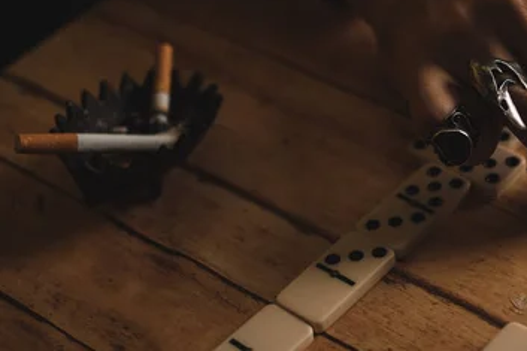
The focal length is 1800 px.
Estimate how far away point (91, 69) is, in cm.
93.7
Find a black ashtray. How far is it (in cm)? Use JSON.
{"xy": [135, 121], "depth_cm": 87.4}
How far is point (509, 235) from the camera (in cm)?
81.5
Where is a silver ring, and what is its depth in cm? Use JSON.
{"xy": [500, 85], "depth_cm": 81.1}
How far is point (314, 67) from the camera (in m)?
0.923
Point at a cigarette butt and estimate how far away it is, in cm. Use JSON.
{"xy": [93, 142], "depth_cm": 82.7}
